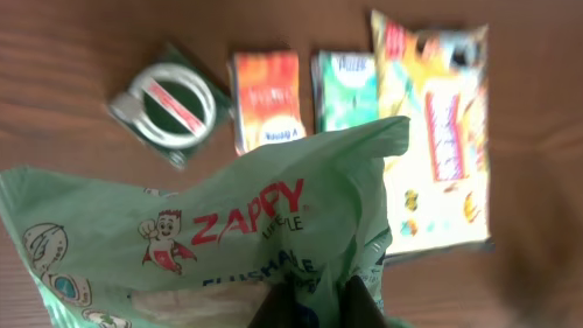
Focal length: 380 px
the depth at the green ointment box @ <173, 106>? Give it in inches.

10.3 in

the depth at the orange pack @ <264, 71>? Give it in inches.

11.1 in

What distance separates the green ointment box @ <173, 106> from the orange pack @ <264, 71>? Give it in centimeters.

7.0 cm

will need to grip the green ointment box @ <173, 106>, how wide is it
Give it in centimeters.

6.2 cm

